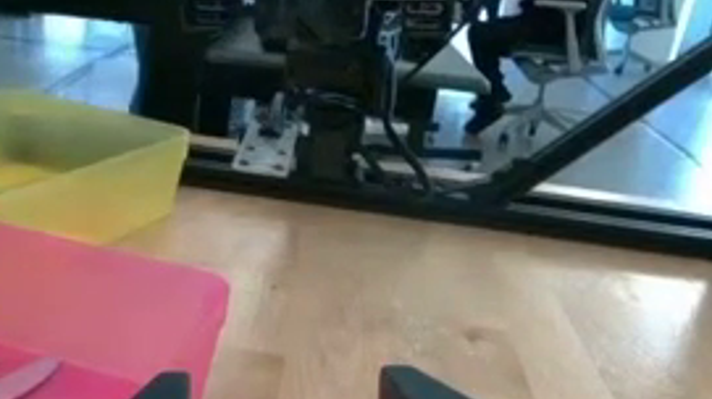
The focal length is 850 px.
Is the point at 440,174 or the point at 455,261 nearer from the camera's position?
the point at 455,261

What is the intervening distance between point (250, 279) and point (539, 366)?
0.634 ft

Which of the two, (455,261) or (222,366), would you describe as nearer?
(222,366)

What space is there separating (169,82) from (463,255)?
0.566 m

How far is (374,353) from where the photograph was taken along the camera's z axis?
1.677ft

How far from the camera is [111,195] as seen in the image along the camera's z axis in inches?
23.26

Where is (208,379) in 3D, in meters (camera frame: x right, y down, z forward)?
(-0.079, 0.097, 0.446)

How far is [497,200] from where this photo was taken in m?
0.787

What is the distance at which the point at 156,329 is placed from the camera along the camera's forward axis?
0.421 m

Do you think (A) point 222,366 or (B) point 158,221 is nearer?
(A) point 222,366

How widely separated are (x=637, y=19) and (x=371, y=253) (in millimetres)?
3847

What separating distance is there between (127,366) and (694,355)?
1.206ft

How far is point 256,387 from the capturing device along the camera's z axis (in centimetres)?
45.0

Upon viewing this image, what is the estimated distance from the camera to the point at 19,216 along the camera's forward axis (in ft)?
1.634

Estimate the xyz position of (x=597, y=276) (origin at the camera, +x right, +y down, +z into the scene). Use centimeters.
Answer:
(18.2, 6.1, 69.8)

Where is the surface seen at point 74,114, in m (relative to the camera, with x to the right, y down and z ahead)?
(-0.248, -0.076, 0.728)

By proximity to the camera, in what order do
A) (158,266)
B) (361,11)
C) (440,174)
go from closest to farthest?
(158,266) → (361,11) → (440,174)

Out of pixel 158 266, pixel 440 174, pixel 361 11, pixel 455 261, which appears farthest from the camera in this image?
pixel 440 174

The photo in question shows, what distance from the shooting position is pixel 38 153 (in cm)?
73.7

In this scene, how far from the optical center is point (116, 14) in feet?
3.570

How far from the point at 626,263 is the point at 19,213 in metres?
0.484

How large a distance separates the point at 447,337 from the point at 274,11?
9.36 inches

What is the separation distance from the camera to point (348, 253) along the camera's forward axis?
2.154ft
